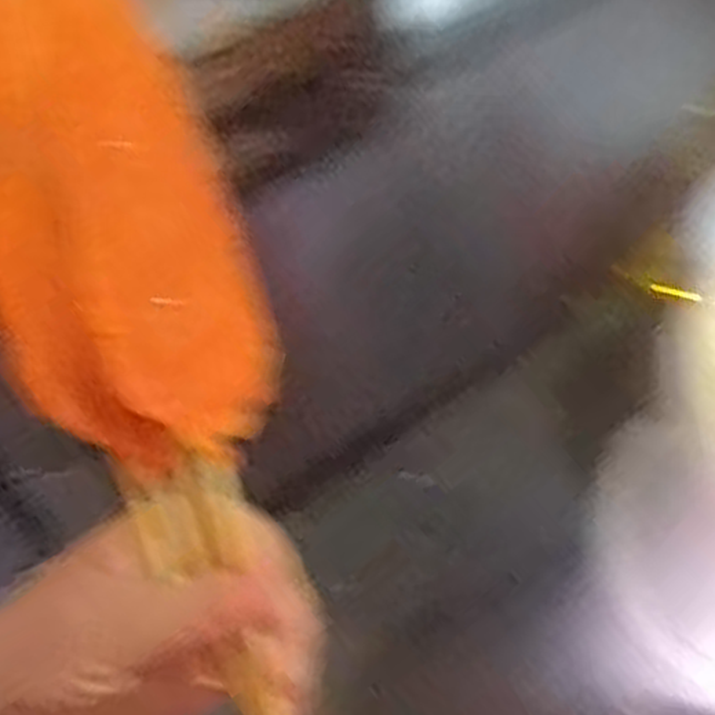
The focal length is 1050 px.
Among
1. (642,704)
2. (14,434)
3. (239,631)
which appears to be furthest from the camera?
(642,704)

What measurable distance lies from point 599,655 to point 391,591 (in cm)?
27.7

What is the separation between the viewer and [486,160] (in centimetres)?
104.0

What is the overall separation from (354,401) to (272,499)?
0.175 meters

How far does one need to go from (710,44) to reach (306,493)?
730 mm

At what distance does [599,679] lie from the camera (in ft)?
4.127

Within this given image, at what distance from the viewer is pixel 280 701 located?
31.0 cm

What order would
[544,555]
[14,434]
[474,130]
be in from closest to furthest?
1. [14,434]
2. [474,130]
3. [544,555]

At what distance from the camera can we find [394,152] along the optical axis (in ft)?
2.991

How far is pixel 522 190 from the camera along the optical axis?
1.152 meters

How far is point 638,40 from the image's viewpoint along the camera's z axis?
3.428 ft

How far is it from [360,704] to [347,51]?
972 mm

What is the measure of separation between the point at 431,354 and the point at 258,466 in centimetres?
25.2

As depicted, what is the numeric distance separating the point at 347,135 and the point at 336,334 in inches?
19.62

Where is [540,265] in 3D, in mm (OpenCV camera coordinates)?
(226, -114, 1294)

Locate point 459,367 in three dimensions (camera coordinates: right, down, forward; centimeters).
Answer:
(13.1, 1.2, 134.6)

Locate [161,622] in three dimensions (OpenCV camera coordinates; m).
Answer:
(-0.060, 0.081, 0.324)

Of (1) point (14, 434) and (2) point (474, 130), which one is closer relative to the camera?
(1) point (14, 434)

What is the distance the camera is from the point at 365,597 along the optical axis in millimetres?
1390

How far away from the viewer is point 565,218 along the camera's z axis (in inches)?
49.51

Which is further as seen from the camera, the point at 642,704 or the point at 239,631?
the point at 642,704

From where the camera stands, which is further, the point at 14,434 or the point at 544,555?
the point at 544,555

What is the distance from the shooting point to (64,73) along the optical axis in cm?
35.7
